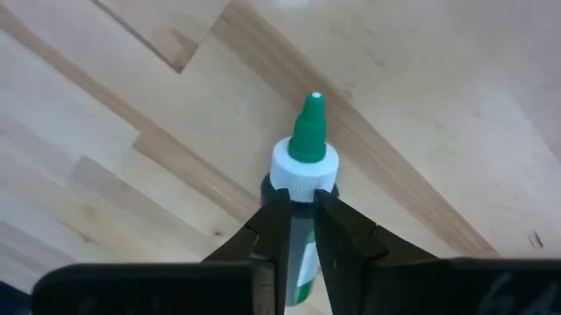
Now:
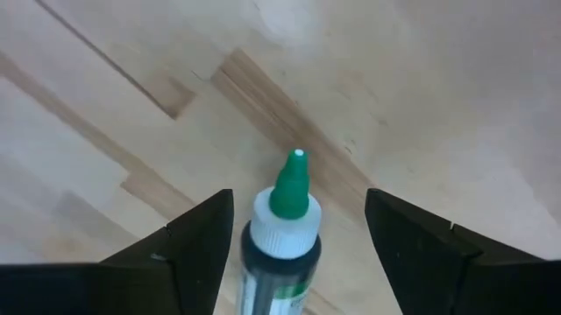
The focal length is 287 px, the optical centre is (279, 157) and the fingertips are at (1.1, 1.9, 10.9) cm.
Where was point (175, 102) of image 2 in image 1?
[179, 55]
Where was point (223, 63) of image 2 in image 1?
[223, 11]
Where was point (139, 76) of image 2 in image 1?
[142, 29]
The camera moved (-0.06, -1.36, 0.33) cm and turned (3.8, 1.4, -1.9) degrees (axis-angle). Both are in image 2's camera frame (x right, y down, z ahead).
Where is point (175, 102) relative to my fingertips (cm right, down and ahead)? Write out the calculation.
In image 1: (179, 55)
Lens distortion: small
With the camera's turn undone = (179, 55) rotated by (-3.8, -1.4, 1.9) degrees = (176, 72)
Shift in y = 72 - 102 = -30 px
Pixels from centre = 72 - 157 = -85 px
Depth = (focal length × move down - pixels from centre × move ahead) / shift = (287 × (-1.36) - (-85) × 0.33) / (-30) = (-390.32 - (-28.05)) / (-30) = -362.27 / (-30) = 12.1 cm
Right of the camera = (x - centre x) × depth / focal length = (175 - 279) × 12.1 / 287 = -4.4 cm
Down from the camera = (y - centre y) × depth / focal length = (102 - 157) × 12.1 / 287 = -2.3 cm
Offset = (right, down, depth) - fingertips = (-4.4, -2.3, 12.1) - (1.1, 1.9, 10.9) = (-5.5, -4.2, 1.2) cm
Would closing now pinch that exact spot? no
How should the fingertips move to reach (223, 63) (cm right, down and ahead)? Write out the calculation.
In image 1: (223, 11)
Lens distortion: small
With the camera's turn undone = (223, 11) rotated by (-3.8, -1.4, 1.9) degrees = (222, 32)
Shift in y = 32 - 63 = -31 px
Pixels from centre = 32 - 157 = -125 px
Depth = (focal length × move down - pixels from centre × move ahead) / shift = (287 × (-1.36) - (-125) × 0.33) / (-31) = (-390.32 - (-41.25)) / (-31) = -349.07 / (-31) = 11.3 cm
Right of the camera = (x - centre x) × depth / focal length = (223 - 279) × 11.3 / 287 = -2.2 cm
Down from the camera = (y - centre y) × depth / focal length = (63 - 157) × 11.3 / 287 = -3.7 cm
Offset = (right, down, depth) - fingertips = (-2.2, -3.7, 11.3) - (1.1, 1.9, 10.9) = (-3.3, -5.6, 0.4) cm
Would closing now pinch that exact spot? no
